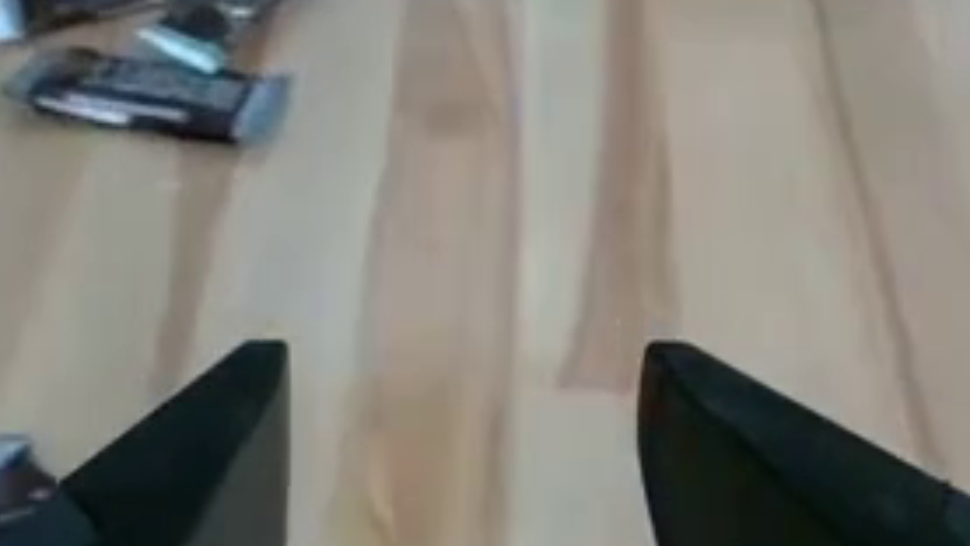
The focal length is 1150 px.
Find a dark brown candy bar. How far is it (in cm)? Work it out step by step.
Position in the image: (148, 96)
Endpoints: (17, 76), (280, 114)
Apparent span = √((280 − 17)² + (114 − 76)²) = 266 px
Real span ≈ 9.1 cm
Distance from the camera = focal length × real span / apparent span = 1150 × 9.1 / 266 = 39.3 cm
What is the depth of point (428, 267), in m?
0.318
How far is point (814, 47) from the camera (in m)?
0.371
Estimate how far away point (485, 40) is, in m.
0.384
